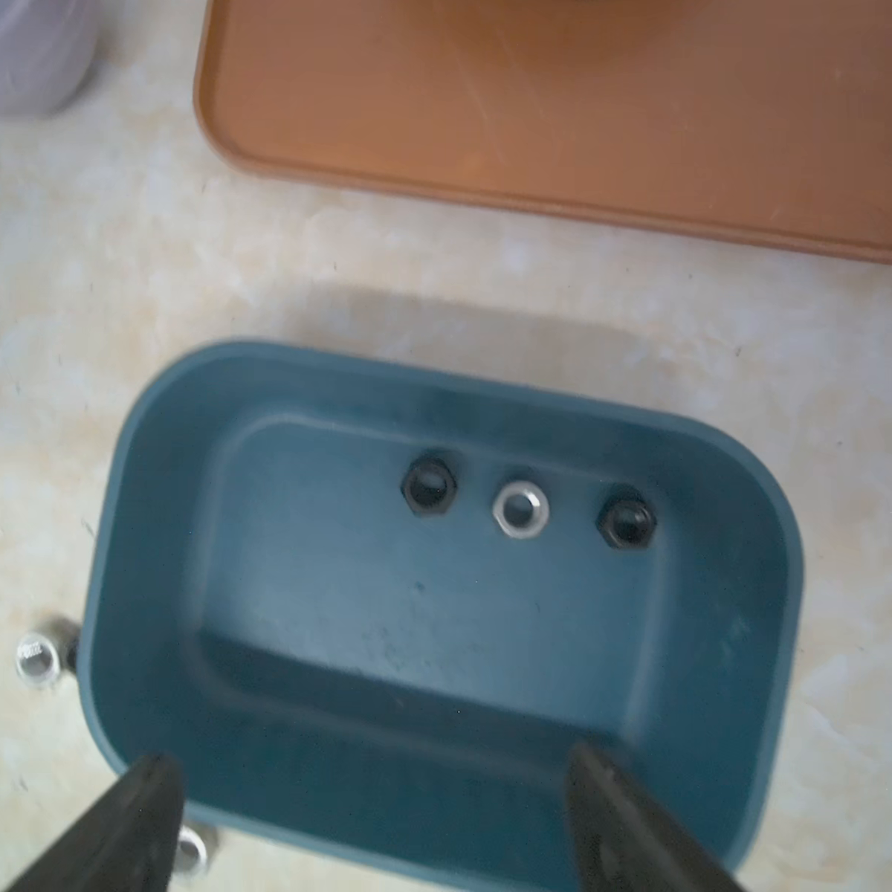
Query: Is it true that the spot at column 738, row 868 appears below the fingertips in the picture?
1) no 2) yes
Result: 2
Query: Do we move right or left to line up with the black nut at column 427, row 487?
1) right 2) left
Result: 1
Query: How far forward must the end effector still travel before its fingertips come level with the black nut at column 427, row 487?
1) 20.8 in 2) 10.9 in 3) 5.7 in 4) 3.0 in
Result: 3
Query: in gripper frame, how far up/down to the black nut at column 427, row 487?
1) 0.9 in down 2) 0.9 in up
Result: 1
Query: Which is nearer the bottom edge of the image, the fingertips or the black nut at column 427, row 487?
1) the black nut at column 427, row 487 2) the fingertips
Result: 2
